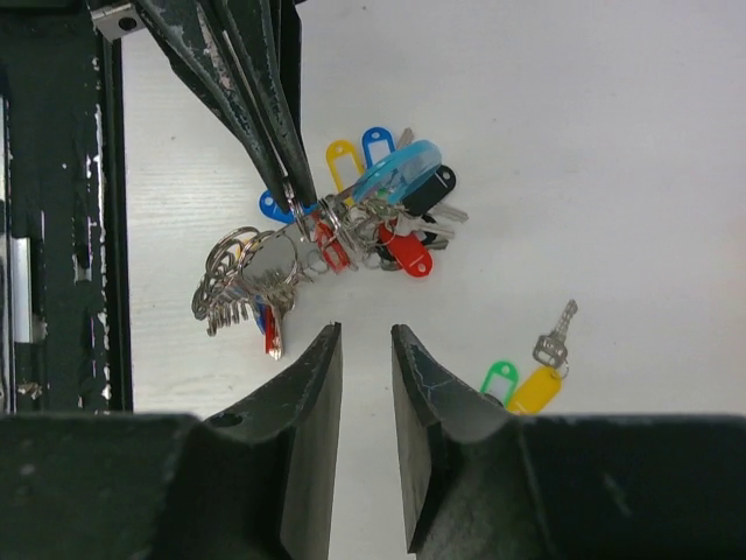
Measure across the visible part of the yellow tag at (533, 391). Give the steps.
Actual span: about 2.1 cm
Endpoints: (525, 383), (547, 403)
Span in pixels = sqrt((547 - 525)^2 + (403 - 383)^2) = 30 px
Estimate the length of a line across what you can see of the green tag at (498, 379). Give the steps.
Actual span: about 2.2 cm
Endpoints: (488, 374), (515, 388)
Span in pixels = sqrt((515 - 488)^2 + (388 - 374)^2) = 30 px
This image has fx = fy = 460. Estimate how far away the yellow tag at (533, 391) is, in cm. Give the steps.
Distance from the camera = focal length * actual span / span in pixels = 460 * 2.1 / 30 = 32.2 cm
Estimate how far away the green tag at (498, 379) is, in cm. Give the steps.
Distance from the camera = focal length * actual span / span in pixels = 460 * 2.2 / 30 = 33.7 cm
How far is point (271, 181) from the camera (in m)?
0.140
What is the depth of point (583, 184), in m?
0.344
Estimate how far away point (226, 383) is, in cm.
30.8
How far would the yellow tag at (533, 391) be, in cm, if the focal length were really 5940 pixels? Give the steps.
Distance from the camera = focal length * actual span / span in pixels = 5940 * 2.1 / 30 = 415.8 cm
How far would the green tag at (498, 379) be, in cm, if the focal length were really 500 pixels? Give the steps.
Distance from the camera = focal length * actual span / span in pixels = 500 * 2.2 / 30 = 36.7 cm
